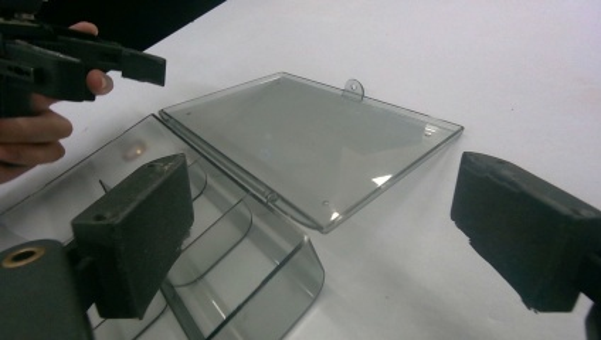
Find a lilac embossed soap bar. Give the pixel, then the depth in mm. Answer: Not in frame
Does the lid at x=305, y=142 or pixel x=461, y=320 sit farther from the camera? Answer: lid at x=305, y=142
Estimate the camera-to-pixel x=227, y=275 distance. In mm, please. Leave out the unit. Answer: 170
